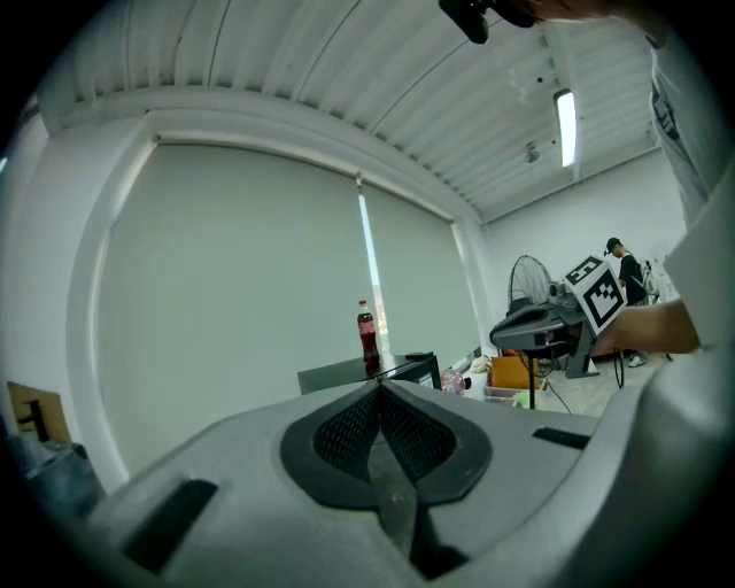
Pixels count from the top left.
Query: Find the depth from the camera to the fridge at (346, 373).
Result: The fridge at (346, 373) sits about 539 millimeters away.
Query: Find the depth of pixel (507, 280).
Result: Pixel (507, 280) sits about 2642 millimeters away.
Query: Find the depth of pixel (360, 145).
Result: Pixel (360, 145) sits about 1282 millimeters away.
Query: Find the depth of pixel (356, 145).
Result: Pixel (356, 145) sits about 1268 millimeters away.
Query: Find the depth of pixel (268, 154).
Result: Pixel (268, 154) sits about 992 millimeters away.
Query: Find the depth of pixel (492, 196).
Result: Pixel (492, 196) sits about 2430 millimeters away.
